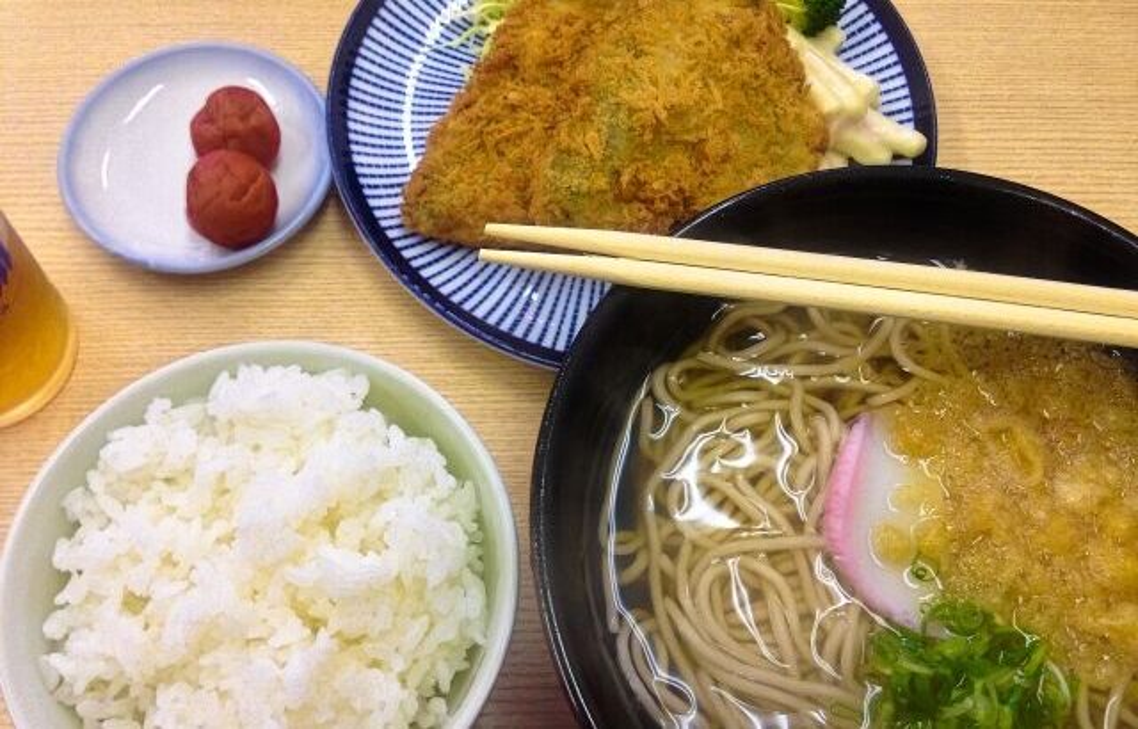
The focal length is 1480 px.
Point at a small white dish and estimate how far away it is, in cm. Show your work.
Location: (160, 153)
Endpoints: (61, 192), (320, 107)
Span in pixels = √((320 - 61)² + (192 - 107)²) = 273 px
True span ≈ 9.4 cm
Distance = focal length × true span / span in pixels = 1480 × 9.4 / 273 = 51.0 cm
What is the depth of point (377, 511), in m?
0.404
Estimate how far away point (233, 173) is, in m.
0.481
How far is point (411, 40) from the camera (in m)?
0.520
